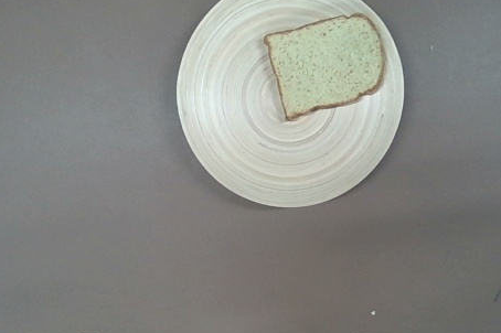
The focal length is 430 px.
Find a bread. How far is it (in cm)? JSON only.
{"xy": [327, 62], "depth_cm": 56.4}
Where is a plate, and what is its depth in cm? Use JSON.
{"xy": [276, 161], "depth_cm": 60.9}
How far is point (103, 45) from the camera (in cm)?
61.0
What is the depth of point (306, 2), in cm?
56.1
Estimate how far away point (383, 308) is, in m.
0.651
